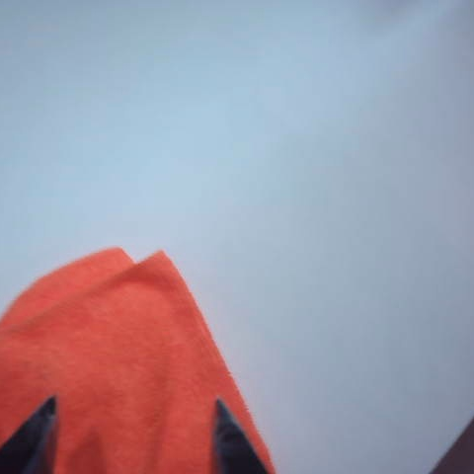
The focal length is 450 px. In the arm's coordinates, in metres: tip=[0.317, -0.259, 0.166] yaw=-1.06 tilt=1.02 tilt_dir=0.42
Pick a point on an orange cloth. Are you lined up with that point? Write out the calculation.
Orange cloth: at (102, 366)
Where the gripper would land if it went straight down: (112, 452)
Error right in the picture ≈ -0.007 m
Error up in the picture ≈ 0.034 m
Picture right, in the arm's axes = (cos(yaw), sin(yaw)) = (cos(-1.06), sin(-1.06)) = (0.489, -0.872)
Picture up, in the arm's axes = (-sin(yaw), cos(yaw)) = (0.872, 0.489)
Move = error right × picture right + error up × picture up = -0.007 × (0.489, -0.872) + 0.034 × (0.872, 0.489) = (0.026, 0.023) m
Goal = tip + move = (0.317, -0.259) + (0.026, 0.023) = (0.343, -0.236) m
Distance to move = √(0.026² + 0.023²) = 0.035 m
Lined up (within 0.02 m)? 0.035 ≥ 0.02, so no
